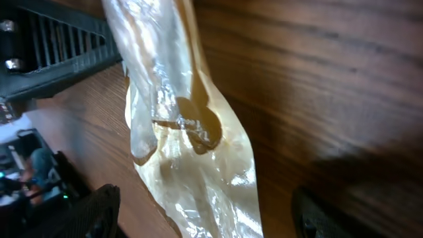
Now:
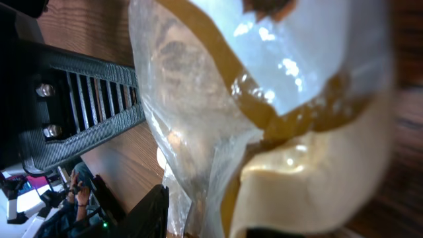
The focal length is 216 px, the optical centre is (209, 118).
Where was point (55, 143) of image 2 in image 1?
[17, 75]
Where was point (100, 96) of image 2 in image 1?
[62, 38]
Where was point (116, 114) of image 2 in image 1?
[77, 55]
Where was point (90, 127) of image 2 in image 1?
[52, 64]
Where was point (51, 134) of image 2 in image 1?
[13, 66]
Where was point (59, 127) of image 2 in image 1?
[21, 62]
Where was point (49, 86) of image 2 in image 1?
[12, 22]
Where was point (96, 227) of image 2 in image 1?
[56, 199]
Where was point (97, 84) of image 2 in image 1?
[59, 27]
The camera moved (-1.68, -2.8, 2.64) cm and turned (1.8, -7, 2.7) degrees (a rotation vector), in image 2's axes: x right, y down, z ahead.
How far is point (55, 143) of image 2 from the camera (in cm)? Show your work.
Match in image 1: (17, 75)
Lens distortion: small
Without the rotation = (17, 75) rotated by (-1.8, 7, -2.7) degrees = (59, 93)
Parallax in y = 93 - 143 = -50 px
Pixels from centre = 93 - 118 = -25 px
Depth = (focal length * move down - pixels from centre * move ahead) / parallax = (216 * (-2.8) - (-25) * 2.64) / (-50) = (-604.8 - (-66)) / (-50) = -538.8 / (-50) = 10.8 cm
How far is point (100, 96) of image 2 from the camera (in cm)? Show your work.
Match in image 1: (62, 38)
Lens distortion: small
Without the rotation = (62, 38) rotated by (-1.8, 7, -2.7) degrees = (96, 57)
Parallax in y = 57 - 96 = -39 px
Pixels from centre = 57 - 118 = -61 px
Depth = (focal length * move down - pixels from centre * move ahead) / parallax = (216 * (-2.8) - (-61) * 2.64) / (-39) = (-604.8 - (-161.04)) / (-39) = -443.76 / (-39) = 11.4 cm
